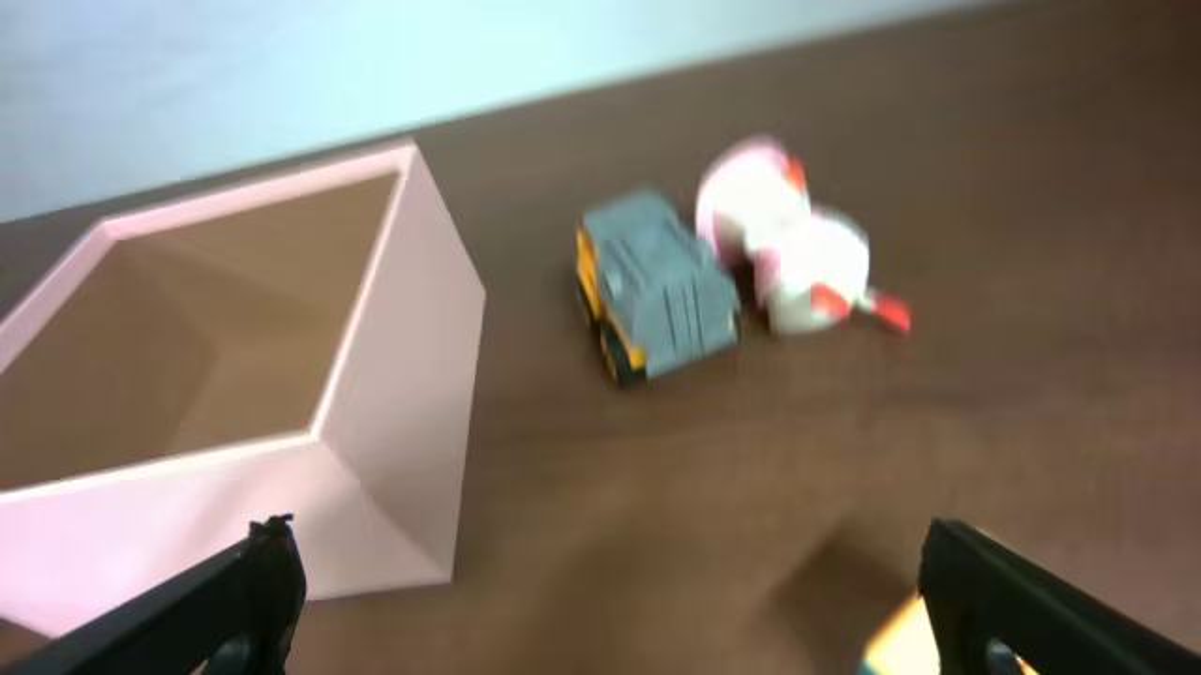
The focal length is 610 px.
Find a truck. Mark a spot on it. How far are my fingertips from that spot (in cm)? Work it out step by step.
Where the fingertips would meet: pixel (593, 558), depth ≈ 9.5 cm
Truck: pixel (657, 291), depth ≈ 24.8 cm
Forward = object depth - fingertip depth = 24.8 - 9.5 = 15.3 cm
Right of the fingertips ≈ 2.6 cm
Down from the fingertips ≈ -5.3 cm
Distance = sqrt(forward^2 + right^2 + down^2) = sqrt(15.3^2 + 2.6^2 + (-5.3)^2) = 16.4 cm
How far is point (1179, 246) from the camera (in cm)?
29.0
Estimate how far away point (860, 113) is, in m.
0.44
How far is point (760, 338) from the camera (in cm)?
30.6
